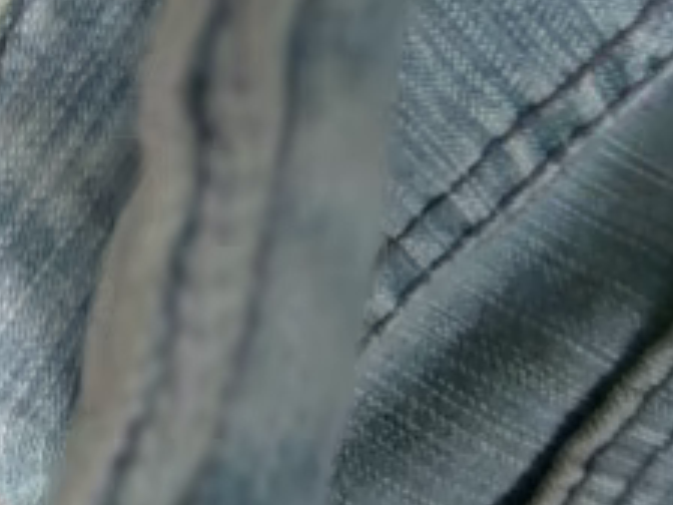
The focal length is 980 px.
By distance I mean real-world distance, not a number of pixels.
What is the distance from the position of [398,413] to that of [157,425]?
0.081ft

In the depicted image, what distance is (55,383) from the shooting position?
0.091 meters

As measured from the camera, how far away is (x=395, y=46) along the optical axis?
92mm

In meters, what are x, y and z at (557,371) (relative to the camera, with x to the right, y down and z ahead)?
(0.022, 0.012, 0.109)

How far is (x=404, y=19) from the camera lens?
0.300ft

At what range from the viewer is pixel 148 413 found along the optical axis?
9.4 centimetres

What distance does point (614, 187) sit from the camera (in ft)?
0.342

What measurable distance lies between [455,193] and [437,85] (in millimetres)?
11

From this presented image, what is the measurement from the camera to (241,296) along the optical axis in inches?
3.69

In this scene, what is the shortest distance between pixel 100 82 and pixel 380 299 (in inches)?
1.36

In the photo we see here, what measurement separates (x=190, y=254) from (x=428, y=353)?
0.027m

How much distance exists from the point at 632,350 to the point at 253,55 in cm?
5.3

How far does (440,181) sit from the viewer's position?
98 mm

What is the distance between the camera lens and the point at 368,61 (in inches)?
3.59

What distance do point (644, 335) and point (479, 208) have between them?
0.082 feet

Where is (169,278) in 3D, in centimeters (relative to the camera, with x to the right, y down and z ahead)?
(-1.6, 0.2, 9.1)

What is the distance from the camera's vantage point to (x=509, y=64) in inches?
3.82

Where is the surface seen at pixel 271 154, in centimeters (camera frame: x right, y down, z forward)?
(-0.6, -0.9, 9.0)
